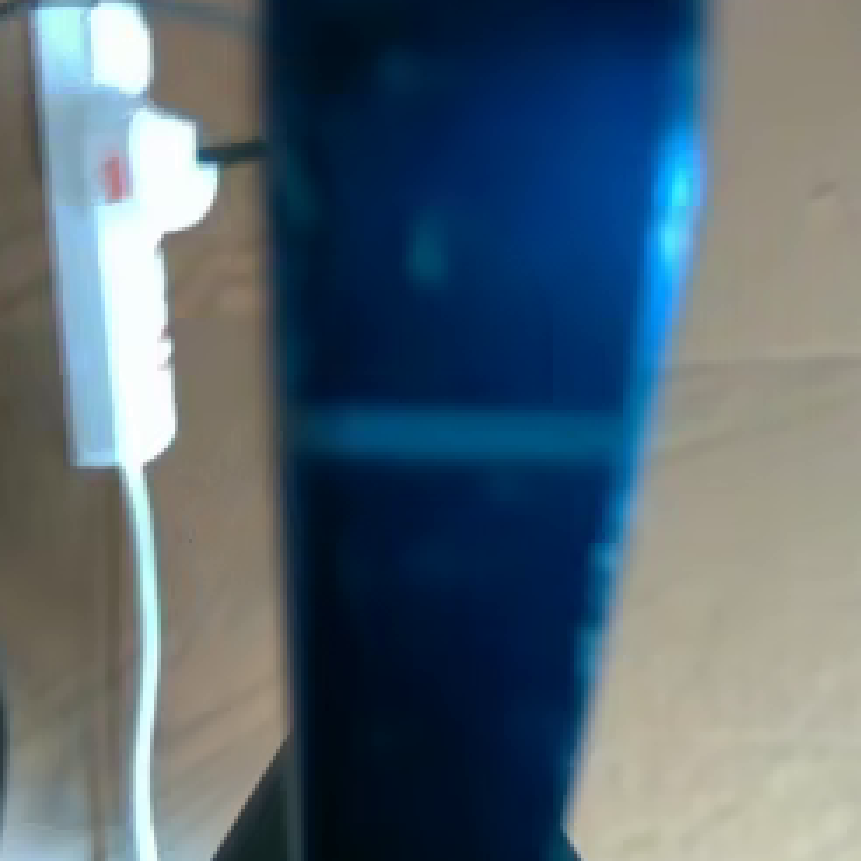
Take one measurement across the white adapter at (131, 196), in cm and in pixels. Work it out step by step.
Physical size ≈ 20.0 cm
Endpoints: (113, 2), (156, 455)
Size in pixels = sqrt((156 - 113)^2 + (455 - 2)^2) = 455 px
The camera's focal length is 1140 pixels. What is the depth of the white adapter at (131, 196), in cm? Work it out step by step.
Distance from the camera = focal length * physical size / size in pixels = 1140 * 20.0 / 455 = 50.1 cm
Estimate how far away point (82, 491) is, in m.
0.51
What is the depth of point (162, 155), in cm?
46.9
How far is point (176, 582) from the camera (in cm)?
60.0
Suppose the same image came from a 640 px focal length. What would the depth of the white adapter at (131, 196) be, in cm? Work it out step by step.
Distance from the camera = focal length * physical size / size in pixels = 640 * 20.0 / 455 = 28.1 cm
